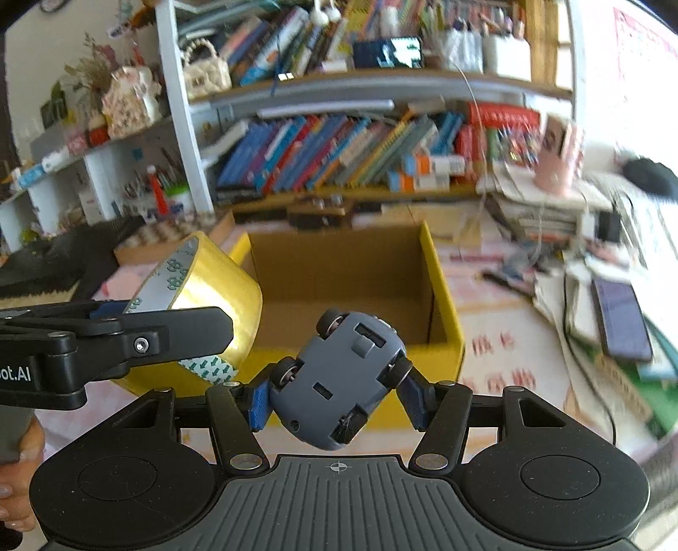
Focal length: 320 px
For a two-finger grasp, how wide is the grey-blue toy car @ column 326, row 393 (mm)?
35 millimetres.
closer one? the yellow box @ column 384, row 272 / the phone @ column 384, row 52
The yellow box.
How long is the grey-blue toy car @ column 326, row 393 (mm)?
55 millimetres.
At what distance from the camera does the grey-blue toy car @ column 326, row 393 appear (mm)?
111 millimetres.
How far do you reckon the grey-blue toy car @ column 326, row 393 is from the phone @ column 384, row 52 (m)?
0.680 metres.
